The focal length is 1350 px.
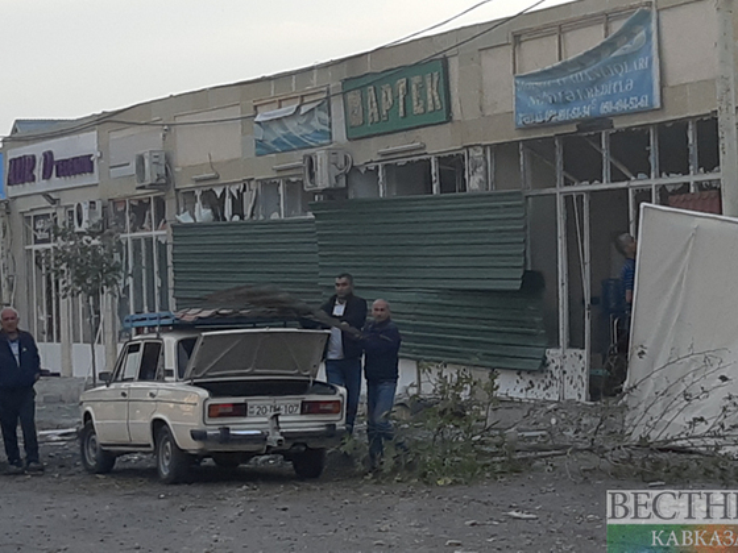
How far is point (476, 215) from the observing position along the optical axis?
18.4 m

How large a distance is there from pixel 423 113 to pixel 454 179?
3.43 feet

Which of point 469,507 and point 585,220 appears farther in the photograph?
point 585,220

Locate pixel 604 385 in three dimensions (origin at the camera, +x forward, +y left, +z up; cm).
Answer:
(1507, -264, -122)

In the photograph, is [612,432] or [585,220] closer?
[612,432]

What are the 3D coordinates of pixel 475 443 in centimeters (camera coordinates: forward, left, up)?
(1219, -96, -151)

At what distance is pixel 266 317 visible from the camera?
13310 millimetres

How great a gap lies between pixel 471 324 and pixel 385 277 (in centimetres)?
190

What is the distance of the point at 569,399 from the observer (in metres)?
17.5

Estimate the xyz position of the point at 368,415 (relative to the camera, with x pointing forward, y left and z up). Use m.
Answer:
(13.03, 0.01, -1.35)

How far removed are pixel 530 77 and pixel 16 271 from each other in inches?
656

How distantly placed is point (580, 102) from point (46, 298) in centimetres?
1673

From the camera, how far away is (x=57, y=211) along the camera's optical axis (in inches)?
1144

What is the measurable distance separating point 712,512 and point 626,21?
8.26 meters

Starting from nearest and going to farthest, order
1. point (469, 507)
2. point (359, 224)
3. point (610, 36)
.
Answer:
1. point (469, 507)
2. point (610, 36)
3. point (359, 224)

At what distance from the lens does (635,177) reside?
16.6 meters

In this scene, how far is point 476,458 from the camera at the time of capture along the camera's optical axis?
473 inches

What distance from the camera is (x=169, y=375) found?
41.6 ft

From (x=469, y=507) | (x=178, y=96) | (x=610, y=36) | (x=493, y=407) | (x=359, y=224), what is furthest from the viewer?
(x=178, y=96)

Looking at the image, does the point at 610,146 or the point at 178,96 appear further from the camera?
the point at 178,96

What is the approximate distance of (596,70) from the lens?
1642 centimetres

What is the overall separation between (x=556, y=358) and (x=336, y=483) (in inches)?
233

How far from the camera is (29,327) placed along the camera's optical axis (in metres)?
30.5
